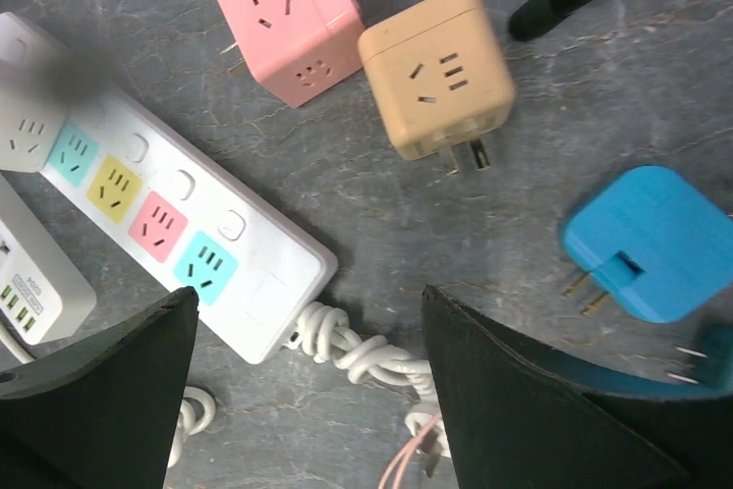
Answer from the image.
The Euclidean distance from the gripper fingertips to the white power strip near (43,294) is 24.3 cm.
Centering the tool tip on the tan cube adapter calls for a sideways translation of 5.3 cm to the right.
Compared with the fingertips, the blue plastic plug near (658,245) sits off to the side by 16.1 cm to the right.
